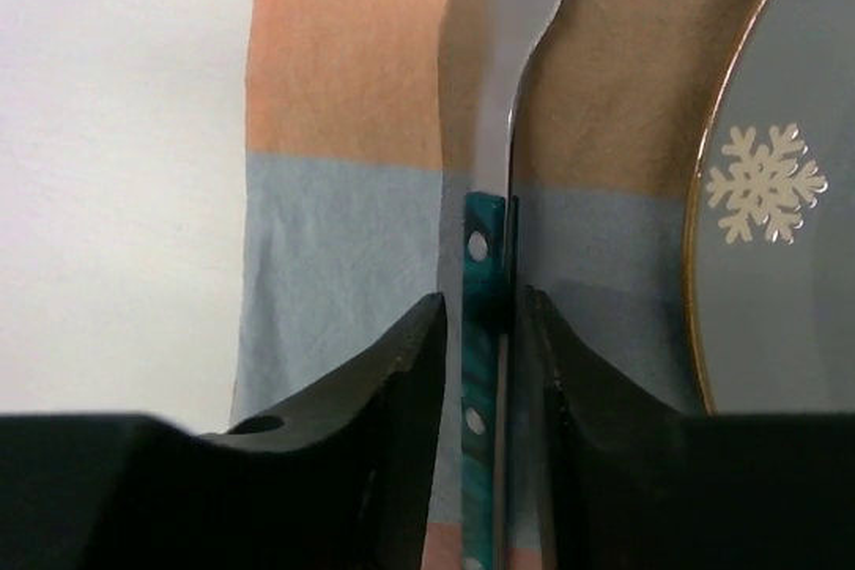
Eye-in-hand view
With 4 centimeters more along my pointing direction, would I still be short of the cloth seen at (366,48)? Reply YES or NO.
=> YES
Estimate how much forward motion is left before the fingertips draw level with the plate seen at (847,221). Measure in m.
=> 0.007
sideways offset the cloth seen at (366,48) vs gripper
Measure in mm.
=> 33 left
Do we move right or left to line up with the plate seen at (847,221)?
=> right
